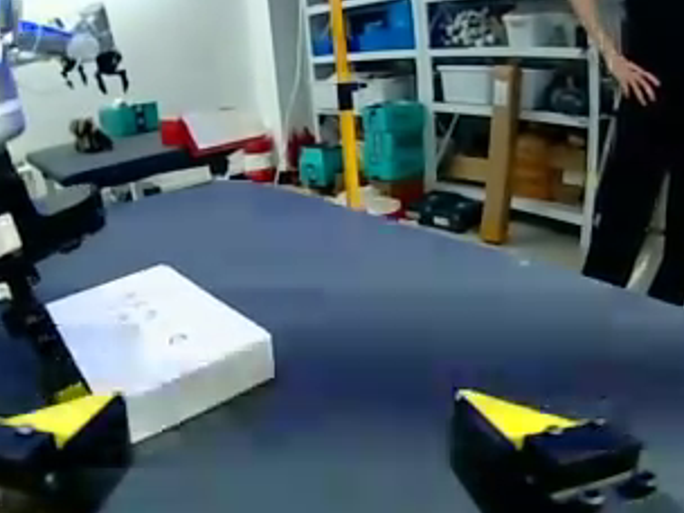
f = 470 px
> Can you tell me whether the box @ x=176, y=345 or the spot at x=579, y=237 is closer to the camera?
The box @ x=176, y=345
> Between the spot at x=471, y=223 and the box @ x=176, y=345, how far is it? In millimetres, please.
2535 mm
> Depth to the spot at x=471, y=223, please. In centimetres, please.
270.8 cm
